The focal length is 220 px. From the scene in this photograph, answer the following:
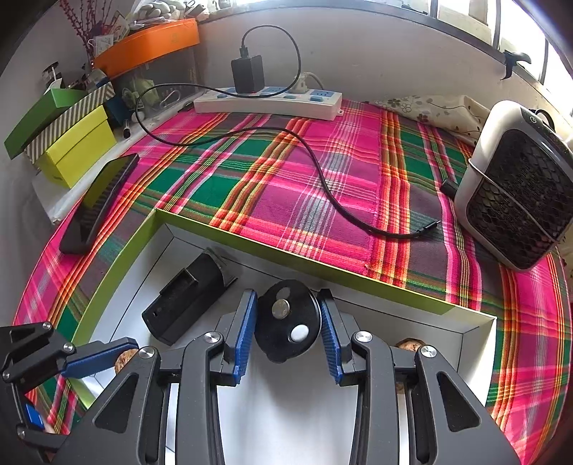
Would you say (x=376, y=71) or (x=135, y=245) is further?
(x=376, y=71)

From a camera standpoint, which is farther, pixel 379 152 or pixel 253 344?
pixel 379 152

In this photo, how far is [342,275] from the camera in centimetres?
10.9

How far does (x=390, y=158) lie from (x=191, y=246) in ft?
0.746

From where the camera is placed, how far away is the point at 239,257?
139 mm

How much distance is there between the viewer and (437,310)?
0.319 ft

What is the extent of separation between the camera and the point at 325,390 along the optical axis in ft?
0.333

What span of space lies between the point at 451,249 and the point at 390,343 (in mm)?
99

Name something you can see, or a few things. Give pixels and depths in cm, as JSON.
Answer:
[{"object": "black round disc", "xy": [287, 322], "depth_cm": 10.5}]

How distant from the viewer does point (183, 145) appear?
25.9cm

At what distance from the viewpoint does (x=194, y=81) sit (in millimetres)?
417

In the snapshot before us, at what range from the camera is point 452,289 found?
129 mm

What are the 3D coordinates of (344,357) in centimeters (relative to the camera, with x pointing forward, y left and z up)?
(7.1, -2.2, -4.3)

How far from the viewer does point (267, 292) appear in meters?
0.121

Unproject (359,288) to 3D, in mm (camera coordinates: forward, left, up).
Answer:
(111, -40, -26)

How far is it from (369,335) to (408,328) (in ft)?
0.196

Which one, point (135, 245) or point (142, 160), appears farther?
point (142, 160)

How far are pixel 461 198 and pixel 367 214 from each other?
91 mm
